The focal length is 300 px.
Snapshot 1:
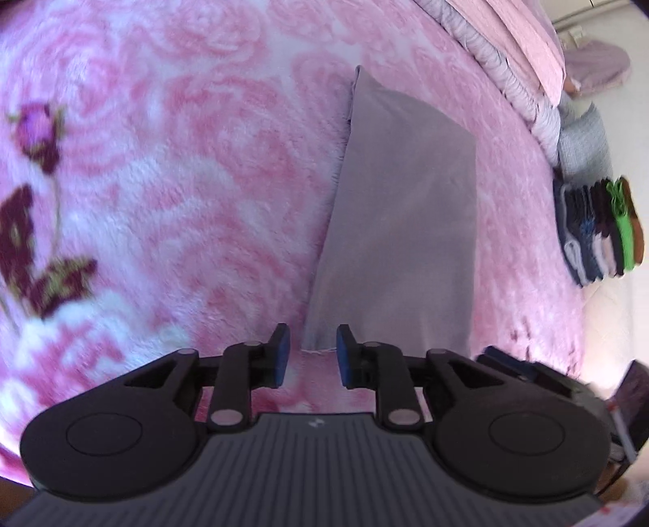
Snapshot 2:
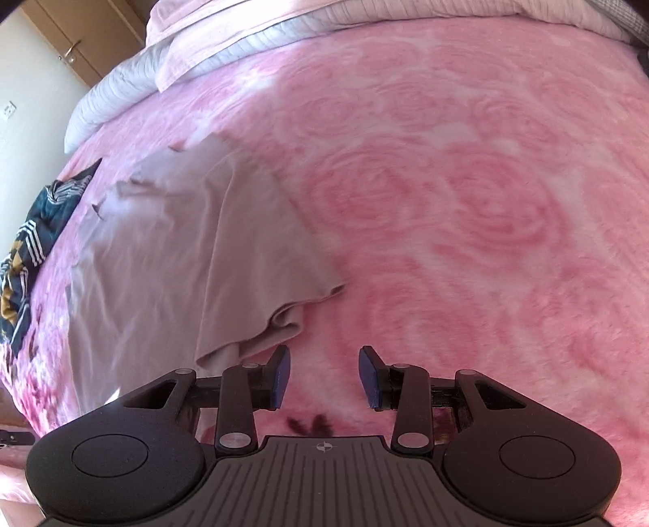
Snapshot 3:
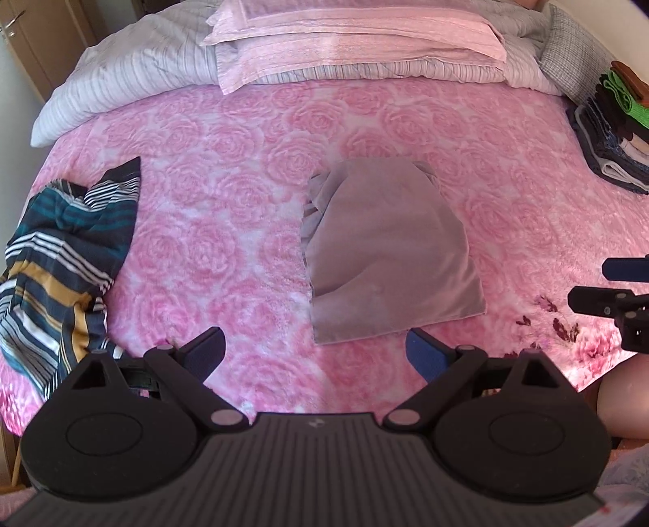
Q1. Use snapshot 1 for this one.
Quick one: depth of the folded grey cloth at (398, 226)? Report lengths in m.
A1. 0.25m

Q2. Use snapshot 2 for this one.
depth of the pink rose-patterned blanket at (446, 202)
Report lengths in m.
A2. 0.23m

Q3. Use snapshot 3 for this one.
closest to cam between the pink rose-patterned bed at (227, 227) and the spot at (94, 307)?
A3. the spot at (94, 307)

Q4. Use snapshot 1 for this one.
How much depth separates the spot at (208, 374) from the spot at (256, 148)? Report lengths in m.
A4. 0.11m

